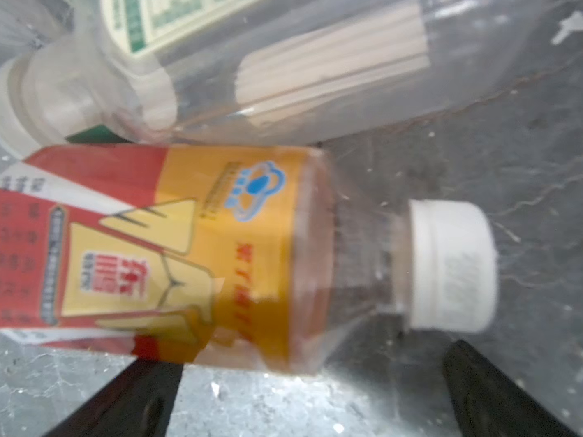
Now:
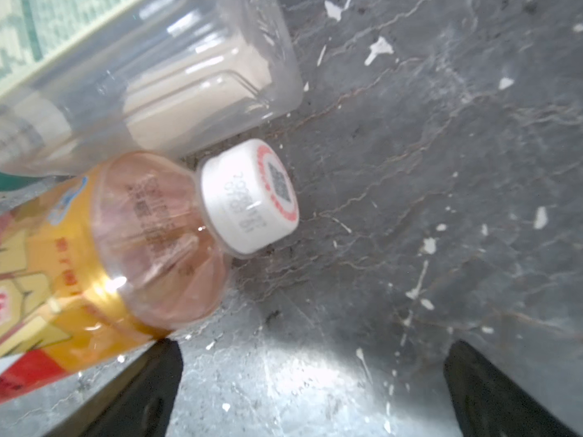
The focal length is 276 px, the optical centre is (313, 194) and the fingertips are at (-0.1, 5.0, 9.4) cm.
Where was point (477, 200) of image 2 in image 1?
out of view
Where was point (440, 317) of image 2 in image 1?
out of view
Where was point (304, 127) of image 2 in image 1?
[464, 113]
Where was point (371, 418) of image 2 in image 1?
out of view
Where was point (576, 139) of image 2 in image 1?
out of view
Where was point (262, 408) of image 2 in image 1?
[385, 435]
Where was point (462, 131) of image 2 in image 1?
out of view
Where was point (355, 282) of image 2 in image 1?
[520, 301]
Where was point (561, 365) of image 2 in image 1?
out of view
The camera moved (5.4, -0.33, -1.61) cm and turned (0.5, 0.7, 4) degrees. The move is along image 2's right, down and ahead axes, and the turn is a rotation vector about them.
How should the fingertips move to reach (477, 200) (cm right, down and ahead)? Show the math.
Match in image 1: out of view, so can't triangulate
Depth ≈ 9.9 cm
Right of the camera = (x - centre x) × depth / focal length = (477 - 313) × 9.9 / 276 = 5.9 cm
Down from the camera = (y - centre y) × depth / focal length = (200 - 194) × 9.9 / 276 = 0.2 cm
From the fingertips = (right, down, depth) - fingertips = (5.9, 0.2, 9.9) - (-0.1, 5.0, 9.4) = (6.0, -4.8, 0.5) cm
Between the fingers? no
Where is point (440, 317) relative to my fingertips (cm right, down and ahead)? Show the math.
Match in image 1: out of view, so can't triangulate
Depth ≈ 10.2 cm
Right of the camera ≈ 4.7 cm
Down from the camera ≈ 4.3 cm
From the fingertips = (right, down, depth) - fingertips = (4.7, 4.3, 10.2) - (-0.1, 5.0, 9.4) = (4.8, -0.7, 0.8) cm
Between the fingers? maybe
